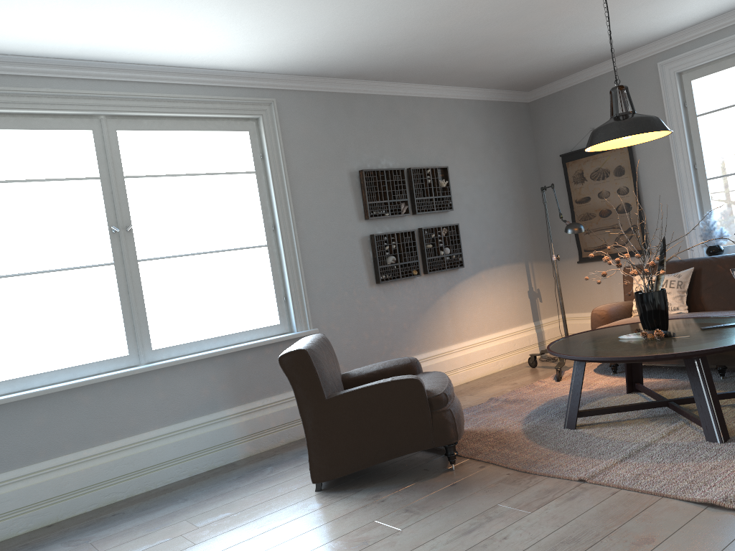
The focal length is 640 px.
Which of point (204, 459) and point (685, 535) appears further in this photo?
point (204, 459)

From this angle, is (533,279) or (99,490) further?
(533,279)

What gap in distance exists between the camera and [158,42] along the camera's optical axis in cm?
391

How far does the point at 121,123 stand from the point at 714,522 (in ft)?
13.0

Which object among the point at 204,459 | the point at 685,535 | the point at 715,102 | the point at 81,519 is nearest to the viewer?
the point at 685,535

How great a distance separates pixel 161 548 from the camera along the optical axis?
3.03 metres

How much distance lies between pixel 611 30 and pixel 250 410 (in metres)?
4.08

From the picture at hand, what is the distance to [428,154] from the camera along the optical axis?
5.84 metres

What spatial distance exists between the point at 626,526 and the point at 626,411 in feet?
4.76

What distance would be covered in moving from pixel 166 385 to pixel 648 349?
295 cm

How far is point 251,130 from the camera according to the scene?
480cm

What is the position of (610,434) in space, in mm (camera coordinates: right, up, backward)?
(1377, -925, -3608)

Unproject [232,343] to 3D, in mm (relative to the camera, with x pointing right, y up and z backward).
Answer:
(-965, -513, -4538)

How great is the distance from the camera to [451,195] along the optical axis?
5.88 meters

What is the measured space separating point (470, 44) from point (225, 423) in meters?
3.34

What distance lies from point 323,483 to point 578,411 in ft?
5.22

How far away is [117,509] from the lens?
3.73 meters

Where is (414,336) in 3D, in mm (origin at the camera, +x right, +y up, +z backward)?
(408, -562, -5526)

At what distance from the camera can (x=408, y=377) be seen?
3448mm

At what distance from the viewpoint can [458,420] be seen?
11.5ft

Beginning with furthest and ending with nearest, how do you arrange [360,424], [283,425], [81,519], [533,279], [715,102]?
1. [533,279]
2. [715,102]
3. [283,425]
4. [81,519]
5. [360,424]

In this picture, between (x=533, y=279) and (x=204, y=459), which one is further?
(x=533, y=279)

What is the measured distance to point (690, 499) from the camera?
8.53ft
